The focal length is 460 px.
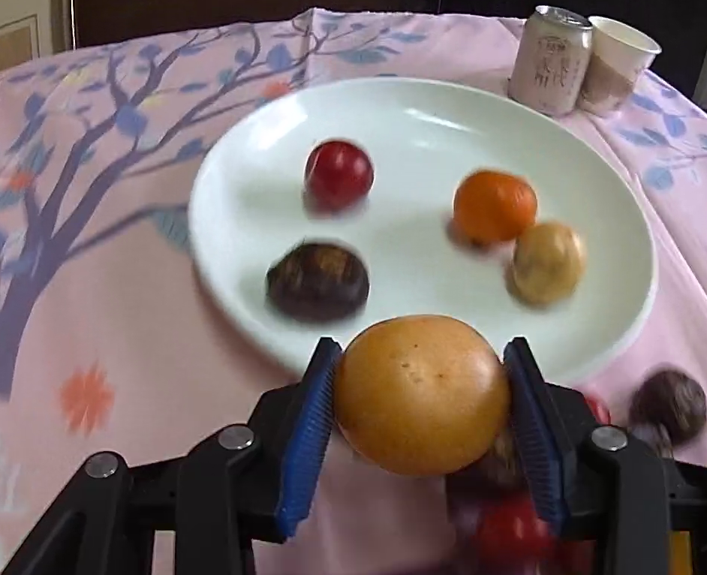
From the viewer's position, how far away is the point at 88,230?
252 millimetres

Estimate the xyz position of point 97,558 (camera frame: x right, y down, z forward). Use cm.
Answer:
(-4.1, 4.2, 5.4)

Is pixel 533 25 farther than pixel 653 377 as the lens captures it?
Yes

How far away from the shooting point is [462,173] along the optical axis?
0.973 ft

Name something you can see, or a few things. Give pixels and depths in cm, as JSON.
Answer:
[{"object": "orange-yellow fruit", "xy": [425, 392], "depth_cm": 10.0}, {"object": "tabletop", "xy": [53, 269], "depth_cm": 23.3}, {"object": "white plate", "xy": [624, 224], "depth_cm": 24.0}]

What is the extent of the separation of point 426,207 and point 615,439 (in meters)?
0.214

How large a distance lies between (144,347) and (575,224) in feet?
0.844

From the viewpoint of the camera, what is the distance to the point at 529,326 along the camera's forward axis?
0.217 metres

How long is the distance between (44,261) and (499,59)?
46.2cm

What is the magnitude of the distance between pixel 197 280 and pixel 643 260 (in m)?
0.239

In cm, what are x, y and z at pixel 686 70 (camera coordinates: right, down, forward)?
(107.0, -69.1, 109.0)

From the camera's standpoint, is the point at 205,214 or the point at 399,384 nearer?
the point at 399,384

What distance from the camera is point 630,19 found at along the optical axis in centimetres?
96.9

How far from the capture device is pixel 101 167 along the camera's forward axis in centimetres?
28.7

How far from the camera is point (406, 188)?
28.3 cm

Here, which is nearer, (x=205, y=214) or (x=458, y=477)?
(x=458, y=477)

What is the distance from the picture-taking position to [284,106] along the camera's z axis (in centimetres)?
29.1

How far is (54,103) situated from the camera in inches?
13.39
